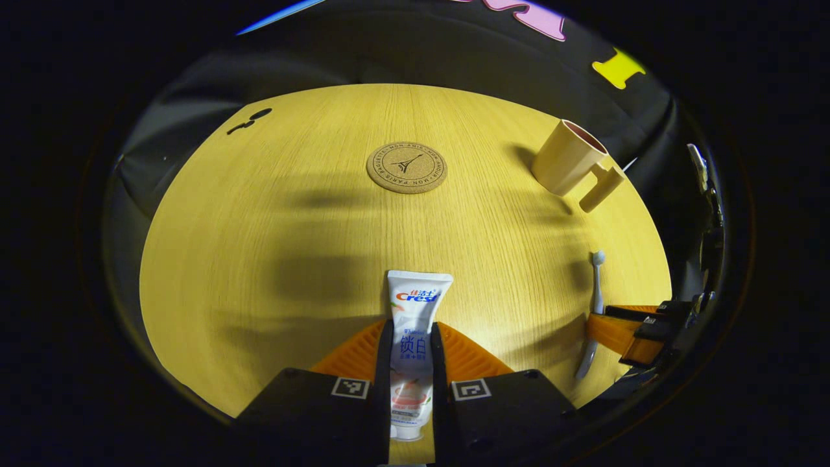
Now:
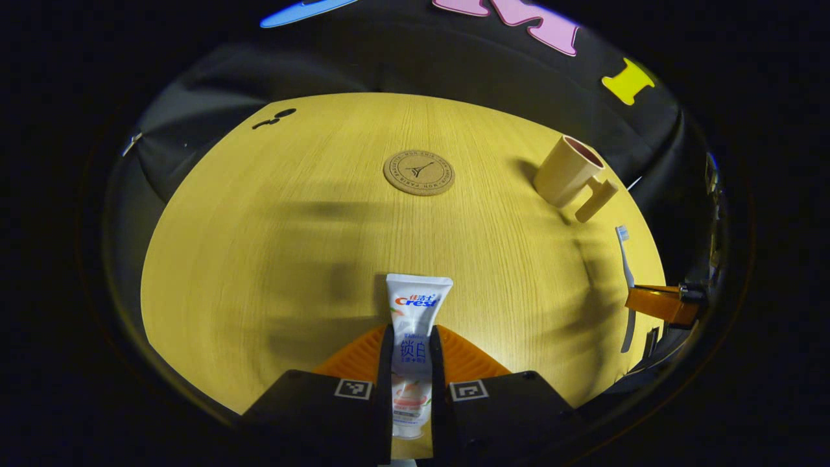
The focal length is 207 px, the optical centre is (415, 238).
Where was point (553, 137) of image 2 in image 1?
[548, 121]
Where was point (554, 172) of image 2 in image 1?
[554, 159]
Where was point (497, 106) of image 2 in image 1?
[484, 90]
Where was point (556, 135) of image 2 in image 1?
[550, 119]
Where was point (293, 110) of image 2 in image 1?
[269, 110]
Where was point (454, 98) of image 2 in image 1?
[439, 85]
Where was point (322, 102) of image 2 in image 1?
[300, 98]
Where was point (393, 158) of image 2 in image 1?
[377, 153]
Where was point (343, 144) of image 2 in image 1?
[323, 141]
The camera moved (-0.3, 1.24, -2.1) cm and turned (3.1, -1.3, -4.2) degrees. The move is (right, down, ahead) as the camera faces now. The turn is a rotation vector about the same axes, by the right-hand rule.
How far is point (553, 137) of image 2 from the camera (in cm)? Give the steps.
Match in image 1: (548, 121)
Lens distortion: too large to triangulate
Depth ≈ 41.7 cm
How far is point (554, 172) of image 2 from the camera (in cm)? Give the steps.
Match in image 1: (554, 159)
Lens distortion: too large to triangulate
Depth ≈ 22.8 cm
